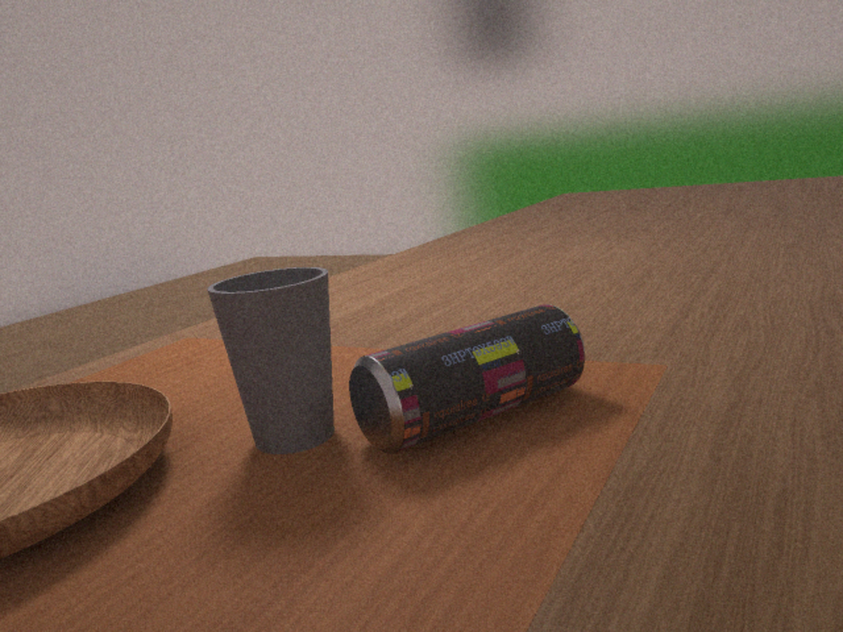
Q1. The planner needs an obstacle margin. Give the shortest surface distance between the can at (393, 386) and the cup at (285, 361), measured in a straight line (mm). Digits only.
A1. 14

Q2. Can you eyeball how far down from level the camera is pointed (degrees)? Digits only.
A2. 14

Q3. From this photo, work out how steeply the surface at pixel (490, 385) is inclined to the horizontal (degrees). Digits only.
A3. 87

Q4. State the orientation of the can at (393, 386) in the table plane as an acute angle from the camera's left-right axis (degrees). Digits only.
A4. 33

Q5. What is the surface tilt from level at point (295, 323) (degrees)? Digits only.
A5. 84

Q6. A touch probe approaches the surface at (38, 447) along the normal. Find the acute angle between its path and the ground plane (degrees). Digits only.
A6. 90

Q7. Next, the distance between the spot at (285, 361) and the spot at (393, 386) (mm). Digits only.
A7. 62

